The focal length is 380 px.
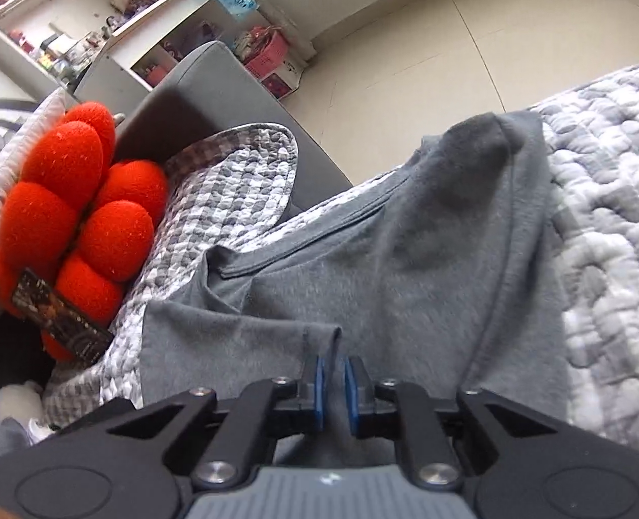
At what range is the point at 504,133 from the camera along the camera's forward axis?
15.3 centimetres

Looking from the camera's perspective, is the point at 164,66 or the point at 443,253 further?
the point at 164,66

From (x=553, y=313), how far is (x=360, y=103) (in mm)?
1252

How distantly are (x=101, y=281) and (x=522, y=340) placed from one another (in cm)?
49.8

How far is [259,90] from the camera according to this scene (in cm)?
63.9

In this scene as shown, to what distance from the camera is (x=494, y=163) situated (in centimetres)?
15.2

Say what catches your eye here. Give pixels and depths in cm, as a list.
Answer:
- phone (55, 317): 41.1 cm
- shirt (427, 271): 15.6 cm
- bookshelf (71, 0): 114.2 cm
- red segmented cushion (80, 219): 49.6 cm

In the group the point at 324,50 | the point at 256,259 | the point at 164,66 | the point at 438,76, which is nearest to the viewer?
the point at 256,259

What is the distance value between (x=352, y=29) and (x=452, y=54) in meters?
0.869

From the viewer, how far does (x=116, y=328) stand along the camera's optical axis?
45.0cm

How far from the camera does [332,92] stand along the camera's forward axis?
1419 millimetres

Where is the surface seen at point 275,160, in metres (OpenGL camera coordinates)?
(-0.065, 0.144, -0.537)

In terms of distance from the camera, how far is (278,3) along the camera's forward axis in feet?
5.290

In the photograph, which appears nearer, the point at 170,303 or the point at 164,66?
the point at 170,303

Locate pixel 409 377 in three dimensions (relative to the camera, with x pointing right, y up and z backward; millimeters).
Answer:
(34, -45, -136)

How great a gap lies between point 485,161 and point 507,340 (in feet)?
0.262

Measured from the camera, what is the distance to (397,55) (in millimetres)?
1270

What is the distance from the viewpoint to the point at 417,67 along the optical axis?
3.724 feet
